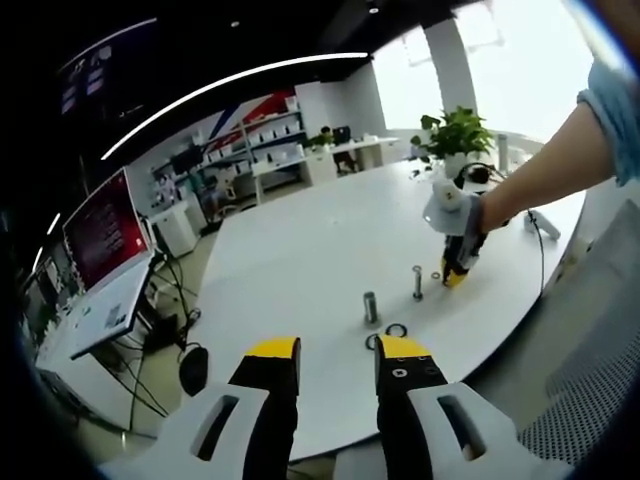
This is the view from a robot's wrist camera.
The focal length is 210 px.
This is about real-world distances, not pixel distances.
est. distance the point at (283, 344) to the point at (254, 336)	322 mm.
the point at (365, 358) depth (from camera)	285 mm.
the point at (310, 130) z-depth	4821 mm.
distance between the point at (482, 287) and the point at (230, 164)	5569 mm.
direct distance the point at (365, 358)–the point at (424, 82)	3516 mm.
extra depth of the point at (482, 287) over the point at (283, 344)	231 mm.
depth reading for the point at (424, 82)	2280 mm.
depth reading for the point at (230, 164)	4621 mm.
